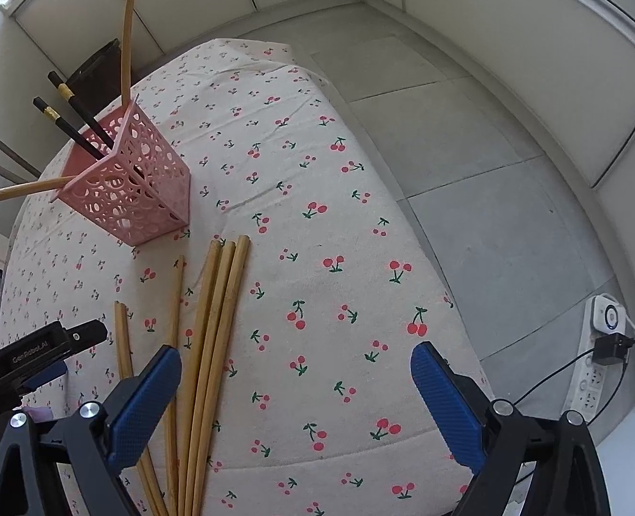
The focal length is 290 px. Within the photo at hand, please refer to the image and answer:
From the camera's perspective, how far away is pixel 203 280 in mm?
206

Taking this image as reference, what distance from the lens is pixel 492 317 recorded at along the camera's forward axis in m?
0.398

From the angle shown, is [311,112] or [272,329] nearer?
[272,329]

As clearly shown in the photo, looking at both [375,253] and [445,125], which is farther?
[445,125]

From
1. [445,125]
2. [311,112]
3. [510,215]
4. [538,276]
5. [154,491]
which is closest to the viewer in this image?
[154,491]

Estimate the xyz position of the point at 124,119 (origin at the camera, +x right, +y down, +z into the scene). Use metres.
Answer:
(-0.133, -0.100, 0.157)

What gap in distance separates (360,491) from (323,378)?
0.260ft

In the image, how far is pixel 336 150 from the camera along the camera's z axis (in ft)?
0.766

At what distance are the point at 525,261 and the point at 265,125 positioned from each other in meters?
0.457

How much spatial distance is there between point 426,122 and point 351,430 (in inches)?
24.11

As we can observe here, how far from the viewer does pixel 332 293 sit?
188 millimetres

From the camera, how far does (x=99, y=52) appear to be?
2.166ft

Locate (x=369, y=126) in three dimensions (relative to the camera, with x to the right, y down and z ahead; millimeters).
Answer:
(114, -282, 583)

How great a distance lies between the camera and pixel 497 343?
0.382 meters

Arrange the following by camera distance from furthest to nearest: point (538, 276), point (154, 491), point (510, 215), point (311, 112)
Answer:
point (510, 215) > point (538, 276) > point (311, 112) > point (154, 491)

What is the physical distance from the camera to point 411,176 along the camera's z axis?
1.698 ft

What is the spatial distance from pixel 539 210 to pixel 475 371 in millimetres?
468

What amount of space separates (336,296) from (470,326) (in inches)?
12.65

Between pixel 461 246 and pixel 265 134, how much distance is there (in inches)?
14.23

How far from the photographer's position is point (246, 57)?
321 millimetres

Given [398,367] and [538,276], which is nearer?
[398,367]

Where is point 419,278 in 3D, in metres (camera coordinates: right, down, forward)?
(0.065, 0.013, 0.180)

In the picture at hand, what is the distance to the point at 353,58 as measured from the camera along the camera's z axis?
703 millimetres
